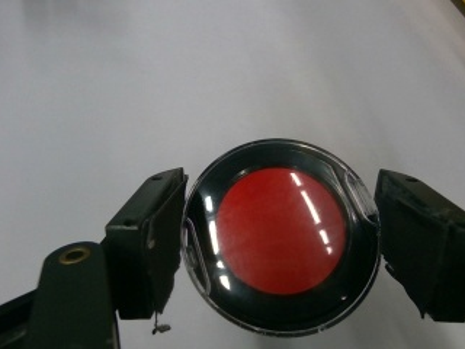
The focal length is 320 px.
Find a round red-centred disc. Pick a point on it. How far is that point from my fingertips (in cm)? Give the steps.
Where the fingertips would meet: at (272, 192), depth ≈ 11.2 cm
Round red-centred disc: at (281, 240), depth ≈ 7.8 cm
Forward = object depth − fingertip depth = 7.8 − 11.2 = -3.4 cm
Right of the fingertips ≈ -0.1 cm
Down from the fingertips ≈ 1.0 cm
Total distance = √(forward² + right² + down²) = √((-3.4)² + (-0.1)² + 1.0²) = 3.5 cm
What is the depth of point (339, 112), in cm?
20.7
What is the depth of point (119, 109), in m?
0.205
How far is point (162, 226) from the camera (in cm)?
7.6
